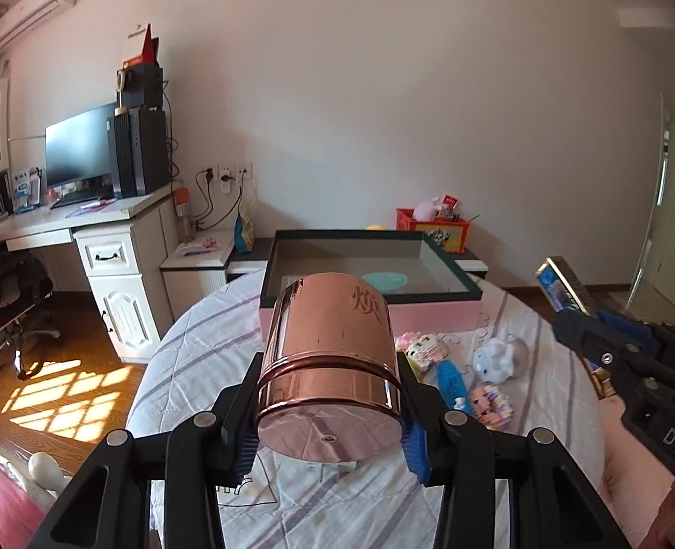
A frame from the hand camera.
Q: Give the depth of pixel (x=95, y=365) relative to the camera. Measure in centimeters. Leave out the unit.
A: 109.8
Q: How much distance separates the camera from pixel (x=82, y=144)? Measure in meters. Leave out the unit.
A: 1.011
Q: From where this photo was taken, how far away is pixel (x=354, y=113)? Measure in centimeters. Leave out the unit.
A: 130.4
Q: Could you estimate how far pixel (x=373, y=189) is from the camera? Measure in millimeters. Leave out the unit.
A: 1472
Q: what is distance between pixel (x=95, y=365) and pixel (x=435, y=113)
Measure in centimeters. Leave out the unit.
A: 208.9
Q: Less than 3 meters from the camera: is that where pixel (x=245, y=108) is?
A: yes
